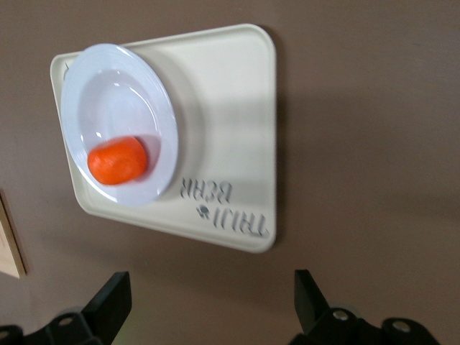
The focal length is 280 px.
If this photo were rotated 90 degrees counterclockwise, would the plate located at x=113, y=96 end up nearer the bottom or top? bottom
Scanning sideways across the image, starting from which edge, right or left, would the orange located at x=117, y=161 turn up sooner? left
